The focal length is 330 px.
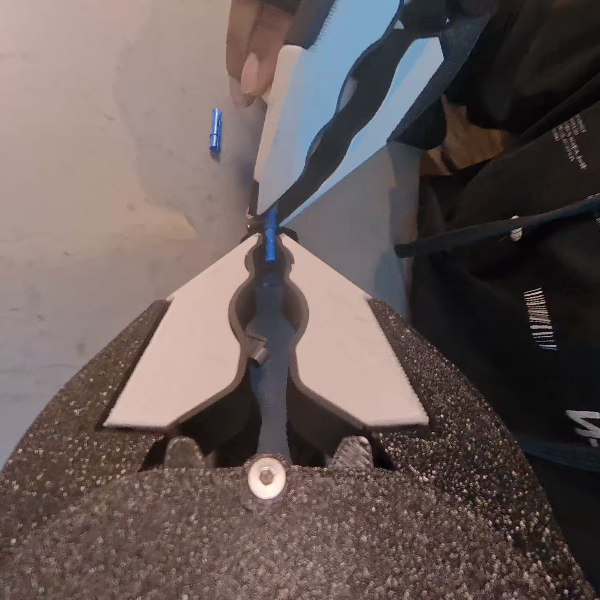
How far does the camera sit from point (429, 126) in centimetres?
33.7

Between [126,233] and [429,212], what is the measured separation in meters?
0.285

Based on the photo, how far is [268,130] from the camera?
0.399ft

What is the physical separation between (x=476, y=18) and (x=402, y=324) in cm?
14.1

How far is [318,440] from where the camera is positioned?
7.8cm

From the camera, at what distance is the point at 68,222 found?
0.385 feet

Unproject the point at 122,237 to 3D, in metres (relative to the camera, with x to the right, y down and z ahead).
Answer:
(-0.075, -0.027, 0.131)

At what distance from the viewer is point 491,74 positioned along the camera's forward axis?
325 millimetres

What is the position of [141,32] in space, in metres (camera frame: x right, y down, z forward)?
(-0.078, -0.131, 0.143)

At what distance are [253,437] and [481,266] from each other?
8.46 inches

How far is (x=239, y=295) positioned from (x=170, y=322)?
2.1 centimetres

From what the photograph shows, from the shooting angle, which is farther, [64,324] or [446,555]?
[64,324]

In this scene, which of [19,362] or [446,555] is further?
[19,362]

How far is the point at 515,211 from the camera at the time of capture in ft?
0.900

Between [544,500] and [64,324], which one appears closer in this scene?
[544,500]

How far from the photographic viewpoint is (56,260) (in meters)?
0.114

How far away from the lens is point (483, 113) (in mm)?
360
